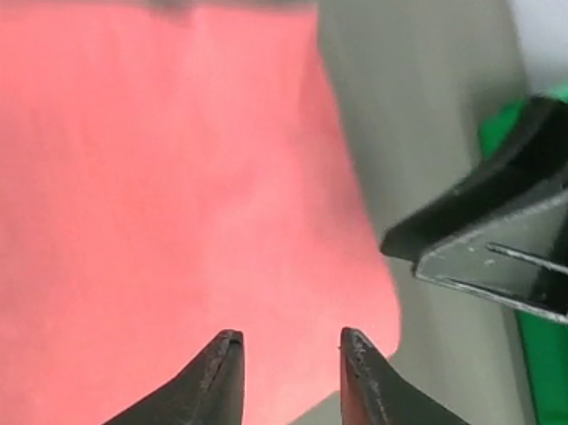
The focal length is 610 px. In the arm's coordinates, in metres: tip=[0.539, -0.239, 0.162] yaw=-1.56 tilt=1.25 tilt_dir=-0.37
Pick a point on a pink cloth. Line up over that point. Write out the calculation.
Pink cloth: at (43, 187)
Going straight down, the gripper lands at: (60, 365)
Offset right in the picture ≈ -0.014 m
Offset up in the picture ≈ 0.065 m
Picture right, in the arm's axes = (cos(yaw), sin(yaw)) = (cos(-1.56), sin(-1.56)) = (0.011, -1.000)
Picture up, in the arm's axes = (-sin(yaw), cos(yaw)) = (1.000, 0.011)
Move = offset right * picture right + offset up * picture up = -0.014 * (0.011, -1.000) + 0.065 * (1.000, 0.011) = (0.065, 0.015) m
New position = tip + move = (0.539, -0.239) + (0.065, 0.015) = (0.604, -0.224) m
Distance to move = sqrt(0.065^2 + 0.015^2) = 0.067 m
Lined up before the move (within 0.02 m)? 0.067 >= 0.02, so no
